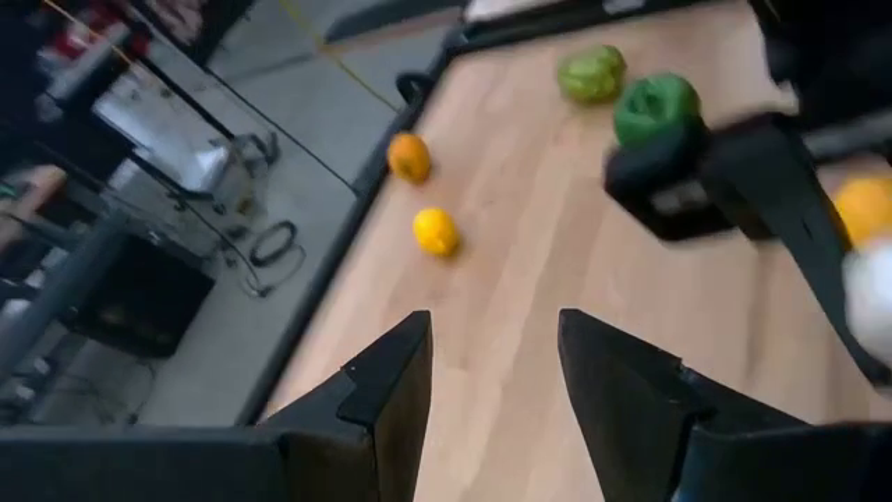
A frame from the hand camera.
If this image were projected onto a thin translucent screen, which side of the matt yellow lemon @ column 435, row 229 would the green pepper @ column 658, row 102 seem to be on, left or right, to someone standing beside the projector? Answer: right
To avoid crossing, the arm entering from the image's left edge should take which object, the matt yellow lemon or the green pepper @ column 658, row 102? Answer: the matt yellow lemon
After mirroring the image top-to-bottom, which would appear higher, the green pepper @ column 658, row 102 or the matt yellow lemon? Answer: the matt yellow lemon
